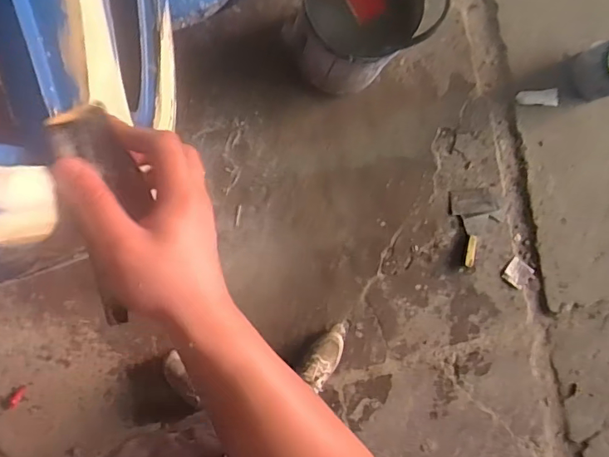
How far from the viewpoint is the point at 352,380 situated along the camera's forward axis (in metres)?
1.518

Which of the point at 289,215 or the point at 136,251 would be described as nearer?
the point at 136,251

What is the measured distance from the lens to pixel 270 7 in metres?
1.346

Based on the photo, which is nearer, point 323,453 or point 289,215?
point 323,453

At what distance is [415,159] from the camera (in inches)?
57.51

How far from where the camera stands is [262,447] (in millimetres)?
347

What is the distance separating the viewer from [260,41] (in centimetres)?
135.0

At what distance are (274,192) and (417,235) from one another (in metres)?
0.460

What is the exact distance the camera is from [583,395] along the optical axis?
156.3cm

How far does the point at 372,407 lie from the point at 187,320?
1.375 m

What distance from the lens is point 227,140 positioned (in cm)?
141.1

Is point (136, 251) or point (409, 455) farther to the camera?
point (409, 455)

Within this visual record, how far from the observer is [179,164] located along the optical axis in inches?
13.03

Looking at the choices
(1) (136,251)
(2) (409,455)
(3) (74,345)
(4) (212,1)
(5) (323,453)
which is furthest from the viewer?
(2) (409,455)

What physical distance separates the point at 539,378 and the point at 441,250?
0.565 m

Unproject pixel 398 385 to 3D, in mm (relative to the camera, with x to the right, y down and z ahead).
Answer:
(308, 514, 1559)

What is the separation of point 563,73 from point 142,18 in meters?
1.305

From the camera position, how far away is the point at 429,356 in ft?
5.115

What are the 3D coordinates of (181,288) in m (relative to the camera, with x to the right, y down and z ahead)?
(-0.078, 0.038, 0.309)

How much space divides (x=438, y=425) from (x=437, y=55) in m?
1.182

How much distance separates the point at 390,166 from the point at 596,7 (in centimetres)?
77.4

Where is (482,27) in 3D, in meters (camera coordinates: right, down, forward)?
(0.535, -0.604, 1.464)

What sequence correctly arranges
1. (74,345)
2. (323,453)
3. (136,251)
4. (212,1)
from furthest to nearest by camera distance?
(74,345)
(212,1)
(323,453)
(136,251)
